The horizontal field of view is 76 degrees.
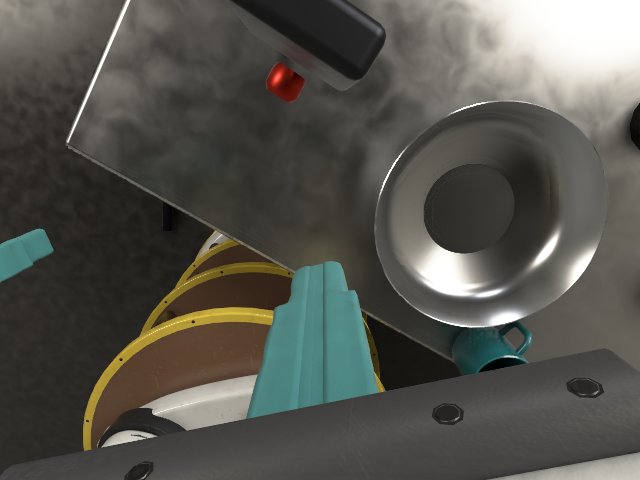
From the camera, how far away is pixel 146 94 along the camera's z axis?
1.946 feet

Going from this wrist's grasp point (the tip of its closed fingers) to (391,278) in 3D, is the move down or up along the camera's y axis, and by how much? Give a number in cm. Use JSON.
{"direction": "down", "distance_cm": 3.3}

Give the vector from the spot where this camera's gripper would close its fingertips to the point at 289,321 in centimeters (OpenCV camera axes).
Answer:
(-1.1, 0.4, -5.3)

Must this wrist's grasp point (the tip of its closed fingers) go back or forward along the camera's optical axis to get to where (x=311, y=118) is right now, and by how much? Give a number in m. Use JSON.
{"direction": "forward", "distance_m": 0.422}

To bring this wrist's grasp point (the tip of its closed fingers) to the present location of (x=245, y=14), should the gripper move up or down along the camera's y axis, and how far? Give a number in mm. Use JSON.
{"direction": "up", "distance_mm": 215}

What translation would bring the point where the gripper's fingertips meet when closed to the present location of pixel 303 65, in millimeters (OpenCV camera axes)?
(-20, -220, 284)

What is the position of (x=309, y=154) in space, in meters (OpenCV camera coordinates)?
(-0.016, -0.129, 0.622)

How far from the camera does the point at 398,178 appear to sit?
0.601 meters

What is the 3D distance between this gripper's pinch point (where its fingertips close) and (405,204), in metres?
0.467

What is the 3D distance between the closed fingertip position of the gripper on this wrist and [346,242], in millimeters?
481

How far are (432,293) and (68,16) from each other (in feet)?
4.796

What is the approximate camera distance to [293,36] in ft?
1.093

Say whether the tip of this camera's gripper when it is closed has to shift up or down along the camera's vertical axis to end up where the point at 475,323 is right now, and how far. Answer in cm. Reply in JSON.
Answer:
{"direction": "down", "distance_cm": 10.3}

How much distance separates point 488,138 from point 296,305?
549 mm

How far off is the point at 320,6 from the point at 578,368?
1.084 ft

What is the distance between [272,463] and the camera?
0.062 m

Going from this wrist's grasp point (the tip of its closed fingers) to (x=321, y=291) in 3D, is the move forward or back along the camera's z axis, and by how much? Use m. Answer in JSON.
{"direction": "back", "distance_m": 0.034}

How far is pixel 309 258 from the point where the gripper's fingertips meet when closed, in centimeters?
48.6

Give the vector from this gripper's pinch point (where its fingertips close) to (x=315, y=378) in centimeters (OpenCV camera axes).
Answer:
(-0.2, 1.2, -8.4)

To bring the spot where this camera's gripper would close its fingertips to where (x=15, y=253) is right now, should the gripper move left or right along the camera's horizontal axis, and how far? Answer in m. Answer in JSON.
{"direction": "left", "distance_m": 0.246}
